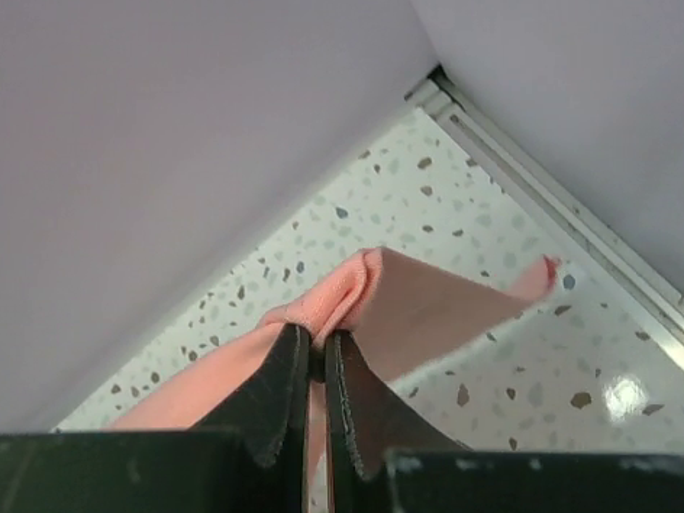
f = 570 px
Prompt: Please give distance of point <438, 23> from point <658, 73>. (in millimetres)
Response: 352 millimetres.

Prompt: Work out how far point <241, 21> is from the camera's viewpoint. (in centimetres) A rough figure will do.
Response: 59 centimetres.

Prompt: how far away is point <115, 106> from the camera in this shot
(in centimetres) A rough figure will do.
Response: 59 centimetres.

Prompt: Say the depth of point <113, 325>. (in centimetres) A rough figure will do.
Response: 82 centimetres.

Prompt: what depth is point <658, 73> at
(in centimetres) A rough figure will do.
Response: 34 centimetres.

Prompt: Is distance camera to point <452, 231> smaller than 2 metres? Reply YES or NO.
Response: YES.

